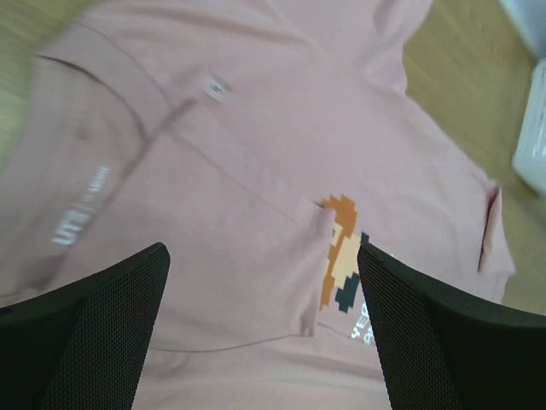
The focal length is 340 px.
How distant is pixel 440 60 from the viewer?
0.40 meters

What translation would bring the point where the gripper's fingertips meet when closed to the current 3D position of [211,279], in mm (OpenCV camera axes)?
(-42, 34, 101)

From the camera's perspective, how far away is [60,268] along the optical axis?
0.643 ft

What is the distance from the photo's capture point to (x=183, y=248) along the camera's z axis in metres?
0.24

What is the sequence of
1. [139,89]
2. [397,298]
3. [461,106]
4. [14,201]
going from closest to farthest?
1. [397,298]
2. [14,201]
3. [139,89]
4. [461,106]

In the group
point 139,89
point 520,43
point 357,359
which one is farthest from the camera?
point 520,43

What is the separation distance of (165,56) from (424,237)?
341 mm

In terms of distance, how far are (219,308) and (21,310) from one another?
188 millimetres

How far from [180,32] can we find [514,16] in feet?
1.76

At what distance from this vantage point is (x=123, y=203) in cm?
21.3

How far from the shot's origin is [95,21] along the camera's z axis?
0.20m

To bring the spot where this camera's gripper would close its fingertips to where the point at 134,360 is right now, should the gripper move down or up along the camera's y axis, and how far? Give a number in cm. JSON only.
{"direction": "down", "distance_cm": 3.3}

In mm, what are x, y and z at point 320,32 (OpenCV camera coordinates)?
(40, -157, 294)

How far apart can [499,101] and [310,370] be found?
470 millimetres

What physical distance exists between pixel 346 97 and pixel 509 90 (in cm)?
35.8

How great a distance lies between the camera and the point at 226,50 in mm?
246

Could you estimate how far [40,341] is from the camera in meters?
0.07

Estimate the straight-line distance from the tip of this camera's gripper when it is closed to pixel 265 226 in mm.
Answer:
126

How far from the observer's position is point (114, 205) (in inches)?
8.28

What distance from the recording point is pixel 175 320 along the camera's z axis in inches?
9.32

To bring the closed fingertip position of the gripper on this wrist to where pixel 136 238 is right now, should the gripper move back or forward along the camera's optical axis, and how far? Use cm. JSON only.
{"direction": "forward", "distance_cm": 7.0}

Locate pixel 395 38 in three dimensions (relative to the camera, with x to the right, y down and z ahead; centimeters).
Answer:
(12.8, -18.0, 35.2)

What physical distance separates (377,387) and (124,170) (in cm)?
34.7

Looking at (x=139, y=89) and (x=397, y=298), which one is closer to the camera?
(x=397, y=298)

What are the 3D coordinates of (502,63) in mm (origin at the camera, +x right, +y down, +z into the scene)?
(337, -216, 491)

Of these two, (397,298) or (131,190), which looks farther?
(131,190)

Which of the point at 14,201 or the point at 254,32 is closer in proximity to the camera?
the point at 14,201
